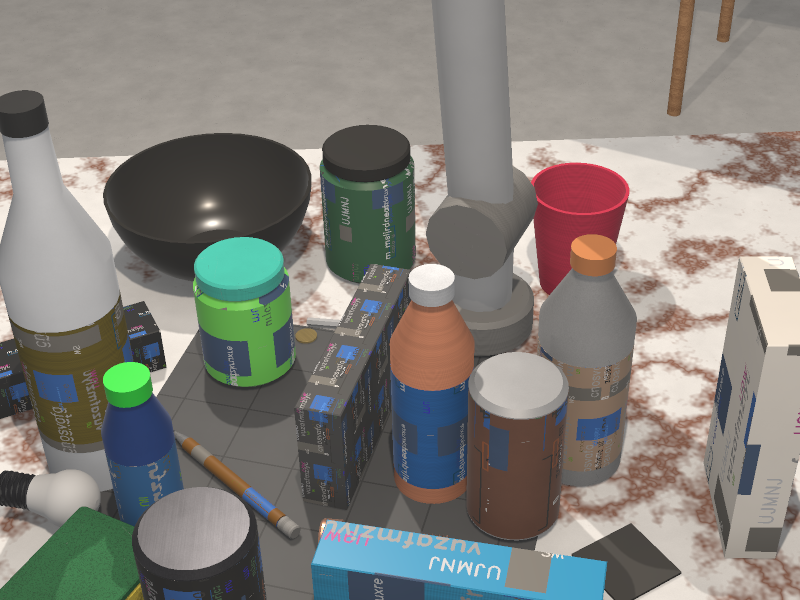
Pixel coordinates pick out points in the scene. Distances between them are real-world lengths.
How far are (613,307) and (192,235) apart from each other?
1.602ft

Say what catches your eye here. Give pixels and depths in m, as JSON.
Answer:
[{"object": "cup", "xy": [565, 226], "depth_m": 1.039}, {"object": "pen", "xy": [239, 486], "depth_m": 0.909}]

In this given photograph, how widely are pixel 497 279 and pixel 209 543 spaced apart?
37.2cm

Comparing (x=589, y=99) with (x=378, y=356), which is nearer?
(x=378, y=356)

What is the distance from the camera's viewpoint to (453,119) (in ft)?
3.054

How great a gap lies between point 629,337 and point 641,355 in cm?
19.4

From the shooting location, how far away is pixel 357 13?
3.025 meters

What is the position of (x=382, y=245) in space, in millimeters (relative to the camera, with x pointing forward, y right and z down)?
(1093, -15, -47)

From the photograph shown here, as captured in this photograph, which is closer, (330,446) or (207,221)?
(330,446)

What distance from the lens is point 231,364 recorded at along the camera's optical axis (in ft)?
3.252

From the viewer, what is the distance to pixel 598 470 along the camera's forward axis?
2.986 ft

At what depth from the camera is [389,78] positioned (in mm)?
2751

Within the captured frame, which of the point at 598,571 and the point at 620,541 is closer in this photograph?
the point at 598,571

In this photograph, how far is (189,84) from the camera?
9.017ft

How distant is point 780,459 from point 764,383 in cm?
6.7

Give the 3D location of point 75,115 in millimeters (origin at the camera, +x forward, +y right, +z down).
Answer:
(2647, -684, -389)

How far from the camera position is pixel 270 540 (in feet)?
2.890

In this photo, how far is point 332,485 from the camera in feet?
2.920
